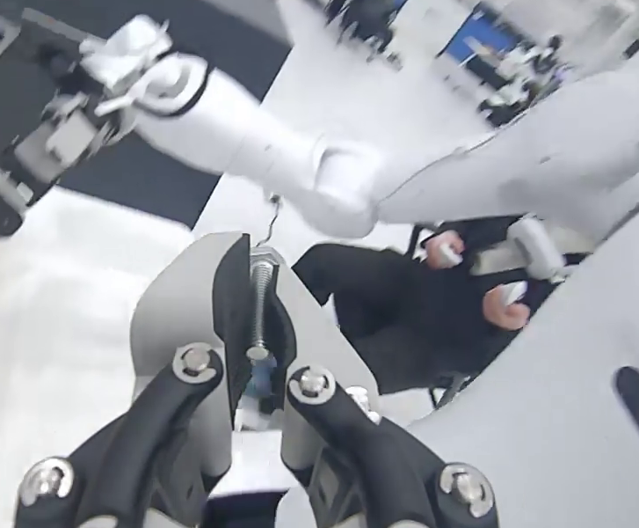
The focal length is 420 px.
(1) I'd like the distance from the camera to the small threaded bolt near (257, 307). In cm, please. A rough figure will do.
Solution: approximately 13 cm
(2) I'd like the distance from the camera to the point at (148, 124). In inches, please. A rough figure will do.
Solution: approximately 17 in
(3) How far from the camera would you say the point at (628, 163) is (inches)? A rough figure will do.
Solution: approximately 15 in
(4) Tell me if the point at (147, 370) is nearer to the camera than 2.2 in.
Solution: no
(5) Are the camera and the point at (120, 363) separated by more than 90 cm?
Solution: no
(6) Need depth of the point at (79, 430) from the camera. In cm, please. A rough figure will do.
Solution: approximately 42 cm
